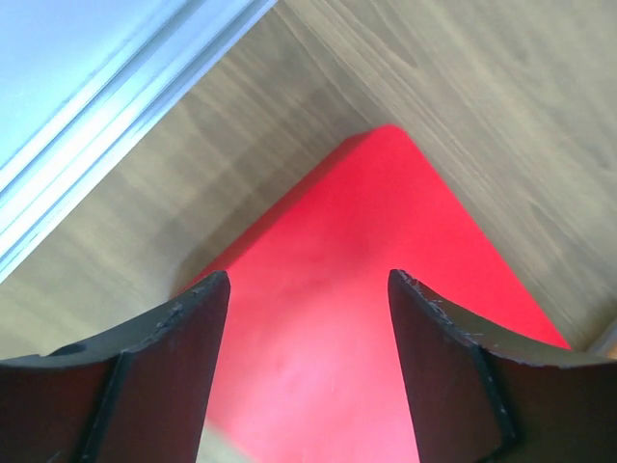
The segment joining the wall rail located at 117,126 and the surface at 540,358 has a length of 0.281 m.
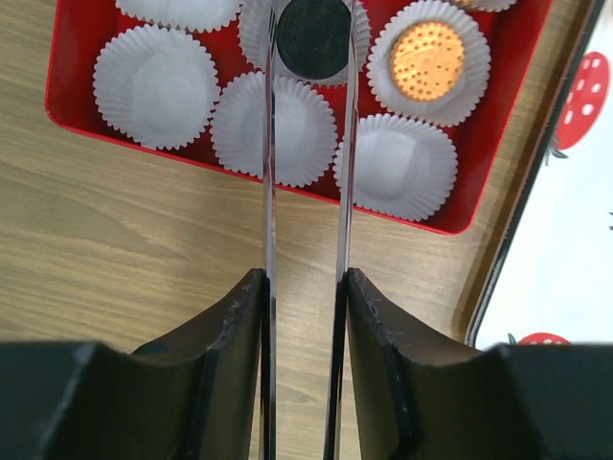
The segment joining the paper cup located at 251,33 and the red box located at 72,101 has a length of 0.112 m.
